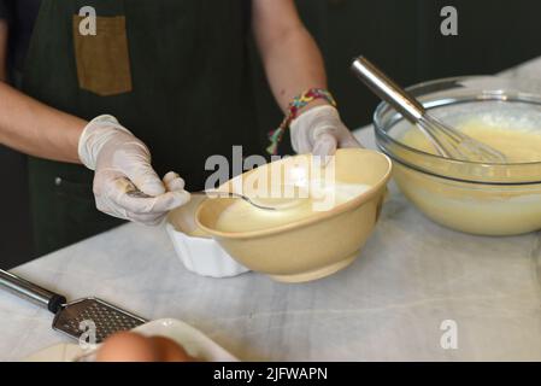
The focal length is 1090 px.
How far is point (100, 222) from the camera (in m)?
1.730
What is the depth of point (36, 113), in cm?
152.7
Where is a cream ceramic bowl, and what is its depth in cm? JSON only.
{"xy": [311, 232], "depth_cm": 123.8}
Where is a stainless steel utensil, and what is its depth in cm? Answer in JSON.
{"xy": [424, 118], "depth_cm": 143.7}
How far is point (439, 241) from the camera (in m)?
1.433
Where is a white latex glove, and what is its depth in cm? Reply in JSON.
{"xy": [127, 174], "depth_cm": 138.7}
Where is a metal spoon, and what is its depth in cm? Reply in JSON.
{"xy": [210, 194], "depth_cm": 134.0}
